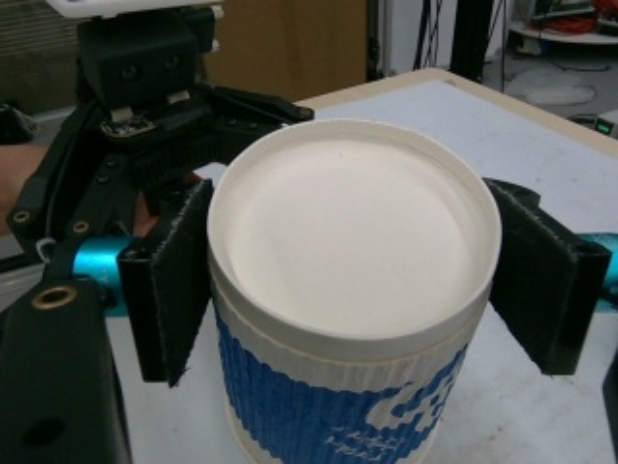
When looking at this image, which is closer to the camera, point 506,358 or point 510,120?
point 506,358

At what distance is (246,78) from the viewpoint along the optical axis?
1.845 meters

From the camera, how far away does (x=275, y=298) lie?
0.077m

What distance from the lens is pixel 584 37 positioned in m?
2.248

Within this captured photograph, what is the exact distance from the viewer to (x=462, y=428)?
226 millimetres

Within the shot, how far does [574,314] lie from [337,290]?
0.139 ft

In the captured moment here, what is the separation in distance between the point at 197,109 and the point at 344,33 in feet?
6.122

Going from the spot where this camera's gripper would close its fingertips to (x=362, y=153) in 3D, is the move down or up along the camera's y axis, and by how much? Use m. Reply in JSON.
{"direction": "up", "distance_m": 0.024}

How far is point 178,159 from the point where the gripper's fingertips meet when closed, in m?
0.114

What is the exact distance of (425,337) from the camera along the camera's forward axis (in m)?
0.072

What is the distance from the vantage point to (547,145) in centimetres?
44.9

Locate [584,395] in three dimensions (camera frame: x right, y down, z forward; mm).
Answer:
(155, 92, 234)

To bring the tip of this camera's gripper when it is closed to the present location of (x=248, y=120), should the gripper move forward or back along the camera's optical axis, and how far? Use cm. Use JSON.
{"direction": "forward", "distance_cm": 9.0}

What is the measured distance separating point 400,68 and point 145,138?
1.980 meters

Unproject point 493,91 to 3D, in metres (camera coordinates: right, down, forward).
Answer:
(0.257, -0.195, 0.580)

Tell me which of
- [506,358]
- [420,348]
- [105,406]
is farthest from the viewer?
[506,358]

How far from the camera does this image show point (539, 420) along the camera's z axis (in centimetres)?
22.6

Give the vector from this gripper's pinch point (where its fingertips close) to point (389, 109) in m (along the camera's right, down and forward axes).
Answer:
(0.097, -0.169, 0.442)

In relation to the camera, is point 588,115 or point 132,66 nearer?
point 132,66

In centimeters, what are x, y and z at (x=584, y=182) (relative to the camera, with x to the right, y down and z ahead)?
(25.8, -4.6, 39.0)

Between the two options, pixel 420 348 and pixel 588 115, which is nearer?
pixel 420 348

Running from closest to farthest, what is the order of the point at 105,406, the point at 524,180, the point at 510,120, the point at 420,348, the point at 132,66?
the point at 105,406 < the point at 420,348 < the point at 132,66 < the point at 524,180 < the point at 510,120

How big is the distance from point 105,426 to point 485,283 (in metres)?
0.063

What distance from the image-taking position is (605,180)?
1.280ft

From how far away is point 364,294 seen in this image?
7.7 centimetres

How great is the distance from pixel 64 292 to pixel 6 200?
224 mm

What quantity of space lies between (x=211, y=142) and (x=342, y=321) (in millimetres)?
141
